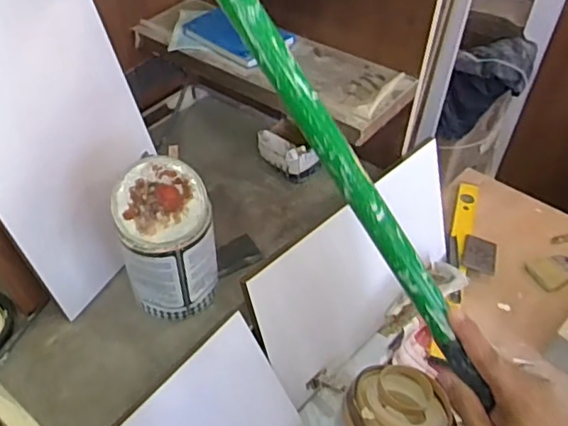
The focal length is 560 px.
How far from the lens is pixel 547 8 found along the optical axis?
75.17 inches

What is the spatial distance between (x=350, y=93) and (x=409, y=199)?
0.384 metres

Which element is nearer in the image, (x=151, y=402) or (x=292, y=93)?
(x=292, y=93)

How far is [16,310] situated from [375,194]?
2.681ft

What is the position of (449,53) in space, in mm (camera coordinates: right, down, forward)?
(441, -432, 1574)

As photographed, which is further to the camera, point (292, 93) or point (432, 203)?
point (432, 203)

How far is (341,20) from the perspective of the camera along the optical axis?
1.149 m

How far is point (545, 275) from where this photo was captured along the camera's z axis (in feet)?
4.726

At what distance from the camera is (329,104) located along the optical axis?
1038mm

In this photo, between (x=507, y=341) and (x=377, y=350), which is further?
(x=507, y=341)

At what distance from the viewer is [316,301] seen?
3.535ft

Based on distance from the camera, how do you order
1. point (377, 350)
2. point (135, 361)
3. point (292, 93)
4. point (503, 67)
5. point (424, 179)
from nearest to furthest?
point (292, 93)
point (135, 361)
point (377, 350)
point (424, 179)
point (503, 67)

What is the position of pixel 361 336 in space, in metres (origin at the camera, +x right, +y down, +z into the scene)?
(0.166, 0.272, 1.247)

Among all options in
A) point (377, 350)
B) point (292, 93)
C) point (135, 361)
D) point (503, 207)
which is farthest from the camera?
point (503, 207)

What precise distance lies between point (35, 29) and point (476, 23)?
5.318ft

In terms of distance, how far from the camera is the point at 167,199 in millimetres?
915

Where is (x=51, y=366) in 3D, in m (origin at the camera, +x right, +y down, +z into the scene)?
(-0.409, 0.271, 0.935)

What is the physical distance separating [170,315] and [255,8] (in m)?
0.708

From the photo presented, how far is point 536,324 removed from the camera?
1.374 meters

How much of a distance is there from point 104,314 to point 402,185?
75.2 centimetres

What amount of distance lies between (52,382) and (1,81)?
507 millimetres

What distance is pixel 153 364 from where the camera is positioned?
94.5 centimetres

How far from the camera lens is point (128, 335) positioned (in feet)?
3.208
